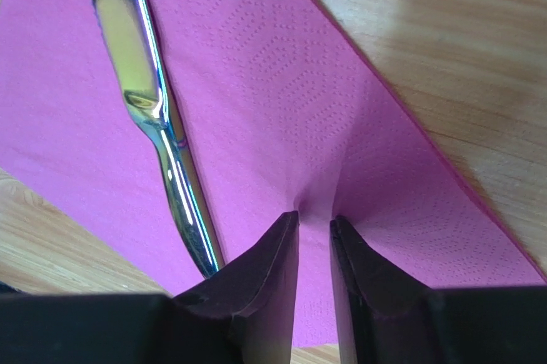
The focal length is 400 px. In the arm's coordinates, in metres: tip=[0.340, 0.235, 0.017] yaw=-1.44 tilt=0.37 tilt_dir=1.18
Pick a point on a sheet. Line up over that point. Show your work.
Sheet: pixel (312, 197)
Spot straight below the gripper: (318, 216)
Error right in the picture ≈ -0.002 m
Error up in the picture ≈ 0.010 m
Picture right, in the arm's axes = (cos(yaw), sin(yaw)) = (cos(-1.44), sin(-1.44)) = (0.130, -0.991)
Picture up, in the arm's axes = (-sin(yaw), cos(yaw)) = (0.991, 0.130)
Move = error right × picture right + error up × picture up = -0.002 × (0.130, -0.991) + 0.010 × (0.991, 0.130) = (0.010, 0.003) m
Target = tip + move = (0.340, 0.235) + (0.010, 0.003) = (0.350, 0.238) m
Distance to move = √(0.010² + 0.003²) = 0.010 m
Lined up before the move (within 0.02 m)? 0.010 < 0.02, so yes
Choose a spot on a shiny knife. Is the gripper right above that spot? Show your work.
Shiny knife: pixel (154, 110)
Spot straight below the gripper: (318, 216)
Error right in the picture ≈ -0.056 m
Error up in the picture ≈ 0.040 m
Picture right, in the arm's axes = (cos(yaw), sin(yaw)) = (cos(-1.44), sin(-1.44)) = (0.130, -0.991)
Picture up, in the arm's axes = (-sin(yaw), cos(yaw)) = (0.991, 0.130)
Move = error right × picture right + error up × picture up = -0.056 × (0.130, -0.991) + 0.040 × (0.991, 0.130) = (0.032, 0.061) m
Target = tip + move = (0.340, 0.235) + (0.032, 0.061) = (0.372, 0.296) m
Distance to move = √(0.032² + 0.061²) = 0.069 m
Lined up (within 0.02 m)? 0.069 ≥ 0.02, so no
